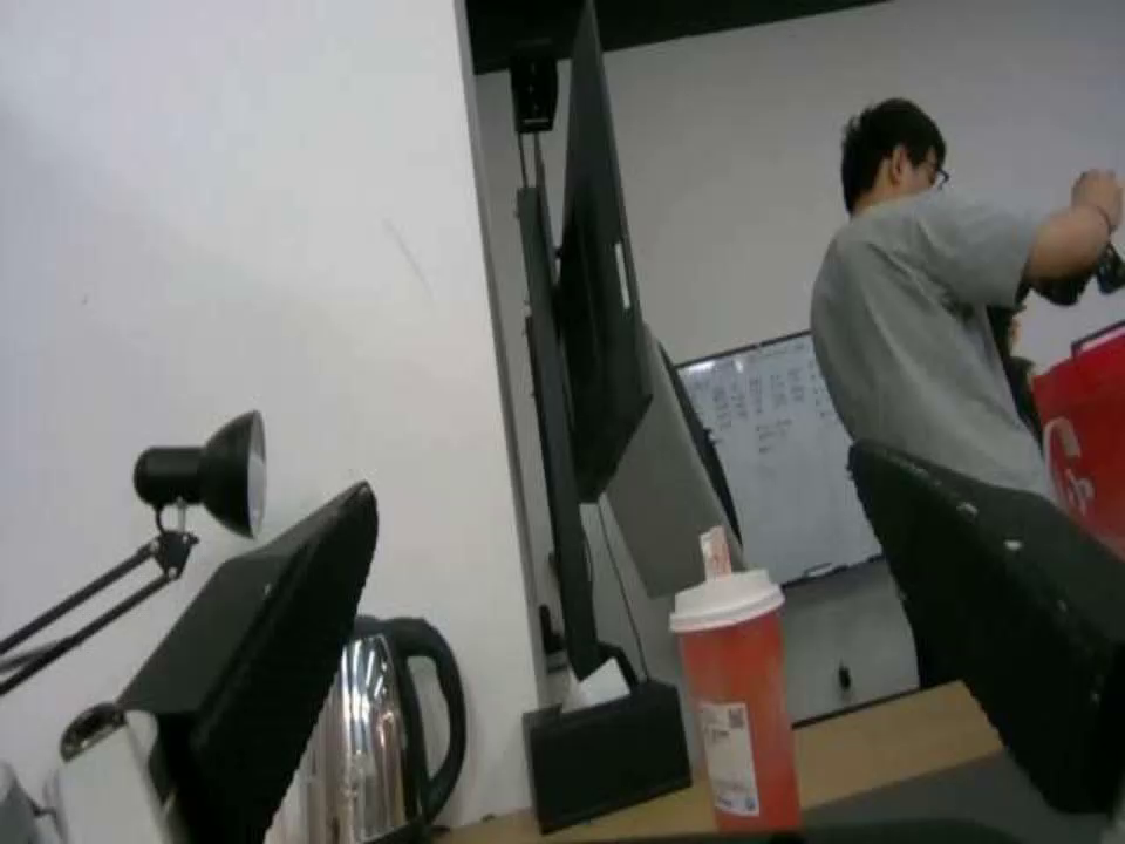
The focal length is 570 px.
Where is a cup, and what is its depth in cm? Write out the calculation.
Location: (728, 617)
Opposite edges: (693, 705), (784, 698)
Size in the image = sqrt((784 - 693)^2 + (705 - 698)^2) = 91 px
Real size ≈ 6.6 cm
Distance from the camera = focal length * real size / size in the image = 570 * 6.6 / 91 = 41.3 cm
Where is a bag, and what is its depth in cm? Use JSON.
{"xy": [1079, 396], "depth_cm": 48.5}
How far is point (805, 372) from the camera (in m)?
2.98
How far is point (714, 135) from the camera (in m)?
3.55
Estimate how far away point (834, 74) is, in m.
3.64
